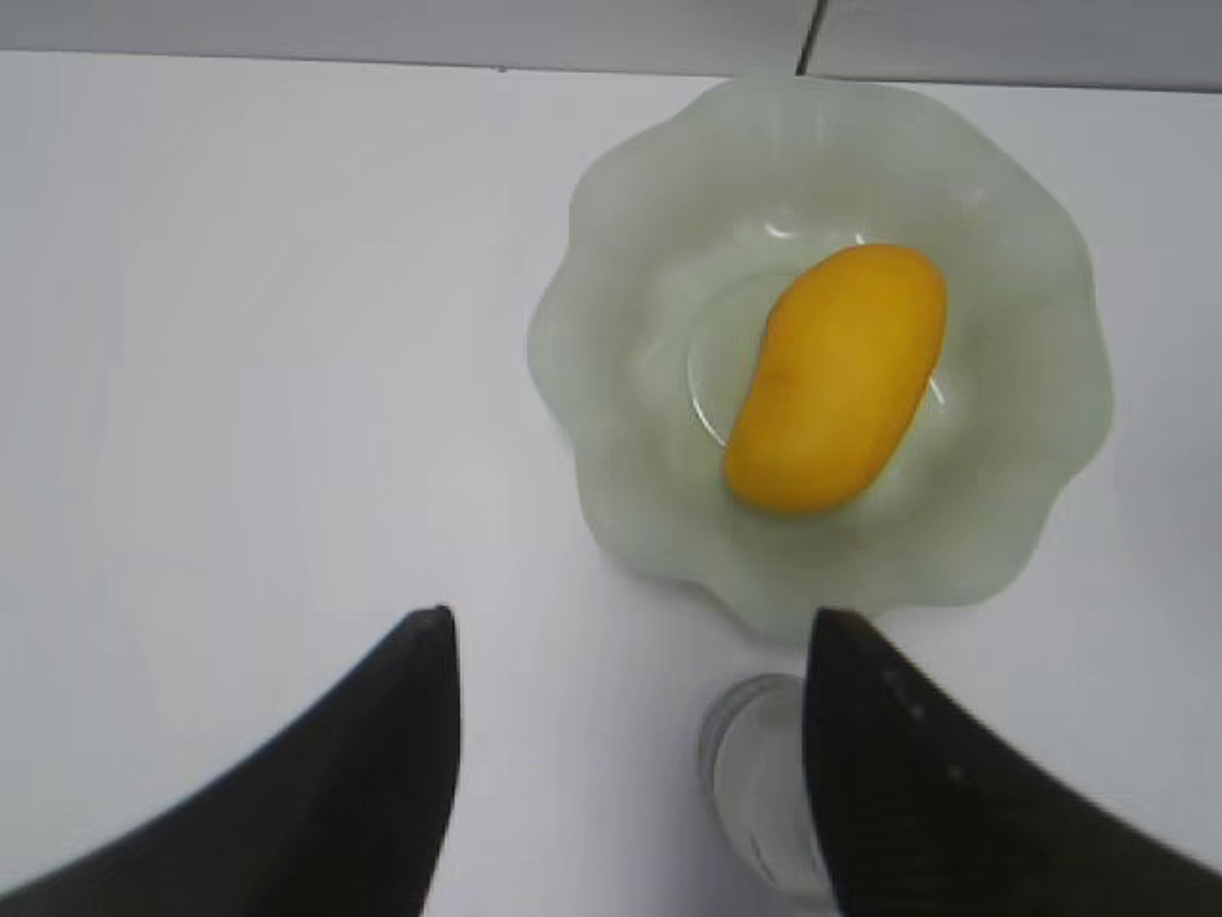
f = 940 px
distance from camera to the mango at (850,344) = 13 in
